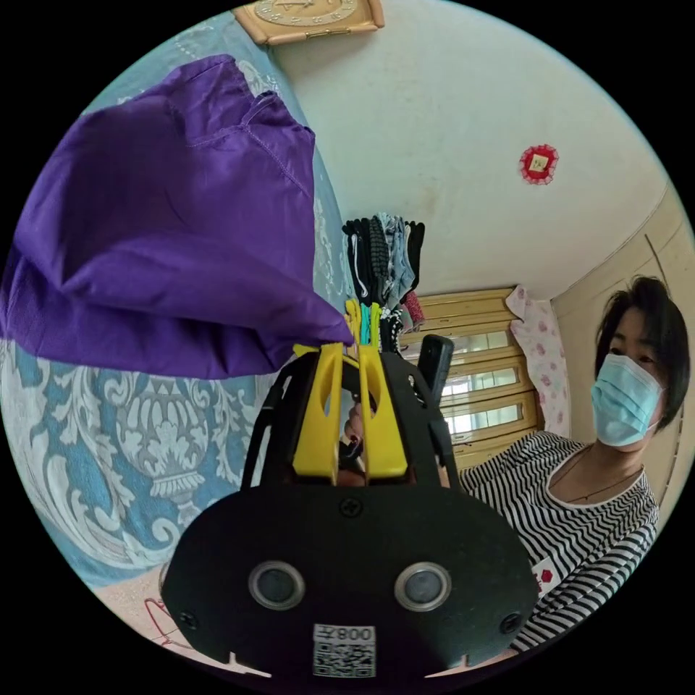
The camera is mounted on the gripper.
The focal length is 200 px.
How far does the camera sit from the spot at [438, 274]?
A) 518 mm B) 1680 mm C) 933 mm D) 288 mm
B) 1680 mm
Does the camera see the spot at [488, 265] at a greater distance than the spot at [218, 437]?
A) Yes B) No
A) Yes
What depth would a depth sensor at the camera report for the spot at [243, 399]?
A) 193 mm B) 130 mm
A) 193 mm
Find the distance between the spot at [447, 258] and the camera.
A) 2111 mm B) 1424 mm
B) 1424 mm
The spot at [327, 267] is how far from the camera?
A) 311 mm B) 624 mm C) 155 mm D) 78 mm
B) 624 mm
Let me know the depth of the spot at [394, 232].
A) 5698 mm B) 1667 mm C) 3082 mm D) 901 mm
D) 901 mm
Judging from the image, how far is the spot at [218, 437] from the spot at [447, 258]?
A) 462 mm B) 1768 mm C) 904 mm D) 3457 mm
B) 1768 mm
